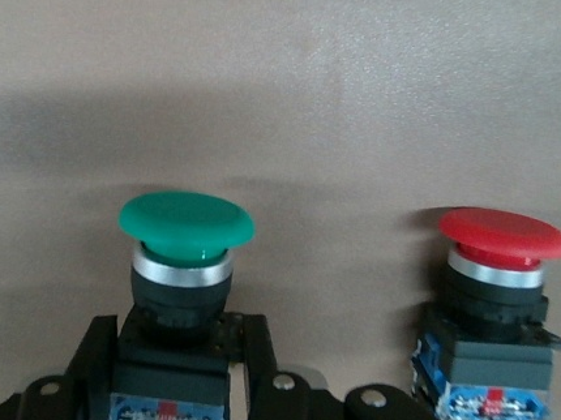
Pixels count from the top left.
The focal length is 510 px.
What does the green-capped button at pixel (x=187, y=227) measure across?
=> 1.5 inches
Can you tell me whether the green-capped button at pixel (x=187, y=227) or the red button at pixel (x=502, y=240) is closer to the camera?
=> The green-capped button
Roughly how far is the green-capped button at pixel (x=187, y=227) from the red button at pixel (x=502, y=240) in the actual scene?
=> 4.1 inches
